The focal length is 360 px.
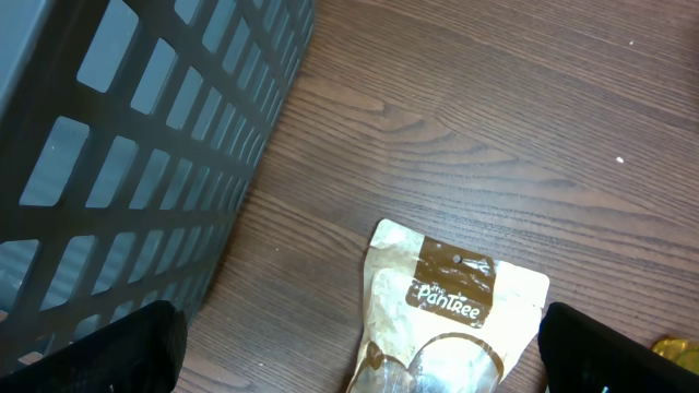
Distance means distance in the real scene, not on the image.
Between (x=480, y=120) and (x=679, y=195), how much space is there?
18.7 centimetres

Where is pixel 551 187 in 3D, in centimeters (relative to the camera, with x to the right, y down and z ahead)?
(18.1, -0.9, 31.9)

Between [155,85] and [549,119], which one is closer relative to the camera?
[155,85]

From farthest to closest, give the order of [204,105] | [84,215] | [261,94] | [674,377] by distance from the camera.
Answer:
[261,94], [204,105], [84,215], [674,377]

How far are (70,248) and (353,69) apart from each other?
0.275 meters

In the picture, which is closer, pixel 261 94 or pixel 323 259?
pixel 261 94

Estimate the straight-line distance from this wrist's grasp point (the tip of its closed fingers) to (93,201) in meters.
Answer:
0.101

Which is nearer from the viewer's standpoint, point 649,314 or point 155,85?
point 155,85

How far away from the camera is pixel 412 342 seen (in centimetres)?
29.7

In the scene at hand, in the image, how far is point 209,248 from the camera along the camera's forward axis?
0.893 feet

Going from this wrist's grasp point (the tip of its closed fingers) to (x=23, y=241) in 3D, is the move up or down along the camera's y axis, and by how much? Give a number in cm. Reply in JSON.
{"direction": "up", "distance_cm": 2.0}

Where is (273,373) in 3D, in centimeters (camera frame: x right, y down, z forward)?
(-7.0, 16.0, 32.0)

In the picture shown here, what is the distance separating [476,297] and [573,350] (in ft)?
0.772

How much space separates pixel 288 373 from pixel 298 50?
287mm

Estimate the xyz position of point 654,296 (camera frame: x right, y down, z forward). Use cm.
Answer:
(26.6, 8.7, 30.7)

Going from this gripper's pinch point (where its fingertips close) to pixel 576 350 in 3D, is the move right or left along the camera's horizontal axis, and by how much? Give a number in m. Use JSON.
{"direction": "right", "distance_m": 0.051}

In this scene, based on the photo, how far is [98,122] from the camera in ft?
0.373

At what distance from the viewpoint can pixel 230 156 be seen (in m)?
0.243

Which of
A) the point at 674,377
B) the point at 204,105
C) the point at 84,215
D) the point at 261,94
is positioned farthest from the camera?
the point at 261,94

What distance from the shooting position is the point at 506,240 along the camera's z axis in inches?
12.50

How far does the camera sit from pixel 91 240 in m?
0.132

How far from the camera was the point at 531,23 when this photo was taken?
332 mm

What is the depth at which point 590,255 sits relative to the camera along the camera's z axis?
1.026 feet

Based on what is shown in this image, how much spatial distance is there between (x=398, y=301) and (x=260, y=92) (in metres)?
0.199

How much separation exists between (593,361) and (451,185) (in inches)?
10.18

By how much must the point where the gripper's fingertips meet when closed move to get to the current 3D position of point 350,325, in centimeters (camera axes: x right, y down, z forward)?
(0.1, 8.2, 22.4)

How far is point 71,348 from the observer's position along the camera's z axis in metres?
0.068
